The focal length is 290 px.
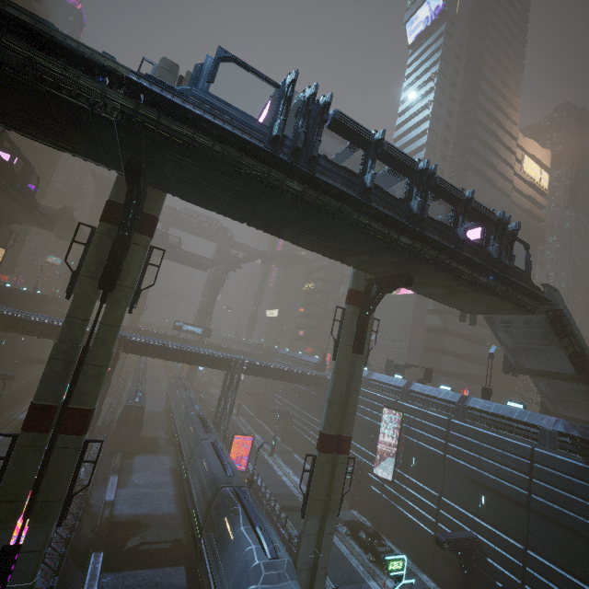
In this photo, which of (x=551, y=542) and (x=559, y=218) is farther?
(x=559, y=218)

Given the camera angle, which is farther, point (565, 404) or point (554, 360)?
point (565, 404)

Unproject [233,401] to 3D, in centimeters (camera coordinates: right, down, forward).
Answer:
(-752, 1317, 3619)

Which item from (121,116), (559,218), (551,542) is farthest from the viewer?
(559,218)

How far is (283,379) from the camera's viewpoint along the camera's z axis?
39156mm

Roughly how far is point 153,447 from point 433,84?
72342mm

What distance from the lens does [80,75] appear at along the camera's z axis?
840 centimetres

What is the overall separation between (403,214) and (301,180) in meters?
5.27

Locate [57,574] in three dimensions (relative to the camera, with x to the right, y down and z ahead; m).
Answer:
(-12.74, 15.06, 15.83)

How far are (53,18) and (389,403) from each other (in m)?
77.7

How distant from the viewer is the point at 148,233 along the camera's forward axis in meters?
13.9

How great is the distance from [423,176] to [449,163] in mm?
47546

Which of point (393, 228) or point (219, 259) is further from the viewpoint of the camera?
point (219, 259)

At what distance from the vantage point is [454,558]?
21531 mm

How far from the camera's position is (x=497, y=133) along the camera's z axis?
2053 inches

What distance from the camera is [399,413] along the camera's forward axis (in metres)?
29.2

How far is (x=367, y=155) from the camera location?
12.8 metres

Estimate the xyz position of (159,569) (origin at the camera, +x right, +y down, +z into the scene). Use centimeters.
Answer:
(-879, 1791, 1920)

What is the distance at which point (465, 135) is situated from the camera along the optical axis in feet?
166

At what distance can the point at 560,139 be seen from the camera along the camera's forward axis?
74188 millimetres

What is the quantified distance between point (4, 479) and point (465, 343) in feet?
163

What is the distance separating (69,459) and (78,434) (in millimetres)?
991

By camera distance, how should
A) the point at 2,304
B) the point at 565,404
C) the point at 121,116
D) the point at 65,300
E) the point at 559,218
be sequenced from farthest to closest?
1. the point at 559,218
2. the point at 65,300
3. the point at 2,304
4. the point at 565,404
5. the point at 121,116
